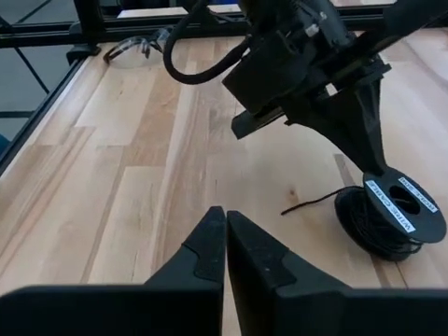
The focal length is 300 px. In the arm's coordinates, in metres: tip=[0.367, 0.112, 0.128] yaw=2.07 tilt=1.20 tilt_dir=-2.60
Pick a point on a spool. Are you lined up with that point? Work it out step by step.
Spool: at (391, 219)
Spot straight below the gripper: below the picture
Offset right in the picture: about 0.114 m
Offset up in the picture: about 0.063 m
Picture right, in the arm's axes = (cos(yaw), sin(yaw)) = (cos(2.07), sin(2.07)) = (-0.479, 0.878)
Picture up, in the arm's axes = (-sin(yaw), cos(yaw)) = (-0.878, -0.479)
Move = offset right * picture right + offset up * picture up = 0.114 * (-0.479, 0.878) + 0.063 * (-0.878, -0.479) = (-0.110, 0.070) m
Target = tip + move = (0.367, 0.112) + (-0.110, 0.070) = (0.257, 0.182) m
Length of the move = sqrt((-0.110)^2 + 0.070^2) = 0.130 m
Lined up (within 0.02 m)? 0.130 >= 0.02, so no
